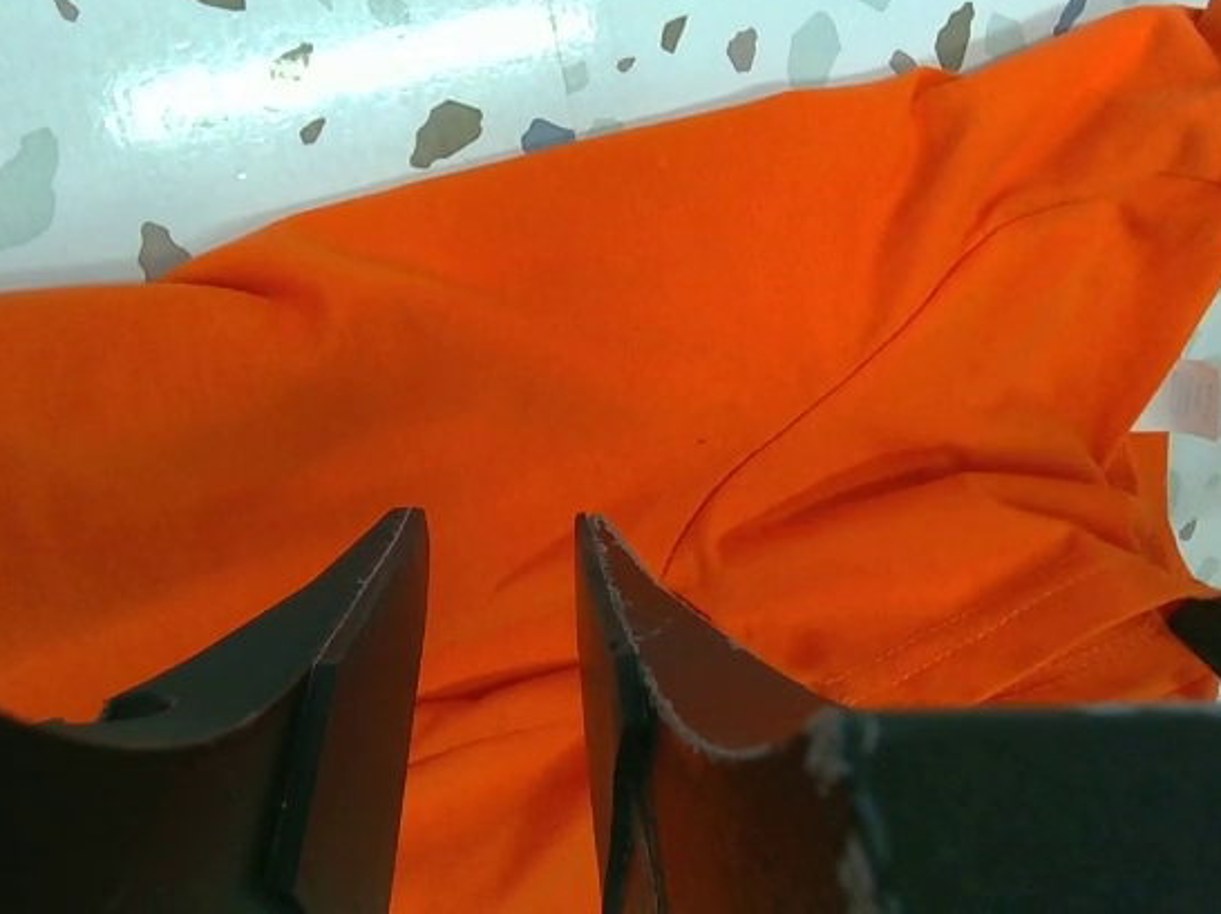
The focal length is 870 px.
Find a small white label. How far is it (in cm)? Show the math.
Pixel: (1190, 405)
Edge pixels: (1178, 433), (1188, 359)
Apparent span = √((1188 − 1178)² + (433 − 359)²) = 75 px
Real span ≈ 2.5 cm
Distance = focal length × real span / apparent span = 870 × 2.5 / 75 = 29.0 cm
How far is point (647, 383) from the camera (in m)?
0.209
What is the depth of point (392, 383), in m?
0.188
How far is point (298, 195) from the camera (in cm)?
18.6
